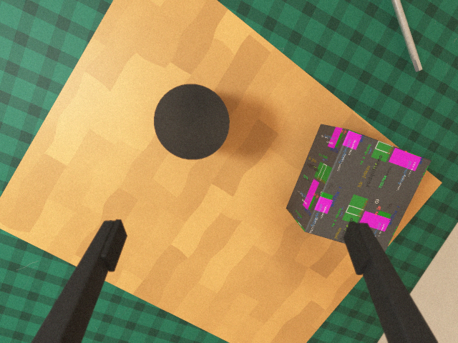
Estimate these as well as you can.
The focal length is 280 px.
* **the cylinder near (191, 121)-to-box near (354, 185) depth gap:** 1.4 inches
* **the spot at pixel (196, 218) depth from viewpoint:** 10.1 inches
* **viewer distance to the spot at pixel (190, 117):** 6.8 inches
* **the spot at pixel (188, 32) vs the spot at pixel (414, 252) closest:** The spot at pixel (188, 32)
* **the spot at pixel (46, 125) depth estimate:** 8.9 inches
* **distance camera to the spot at pixel (106, 198):** 9.6 inches
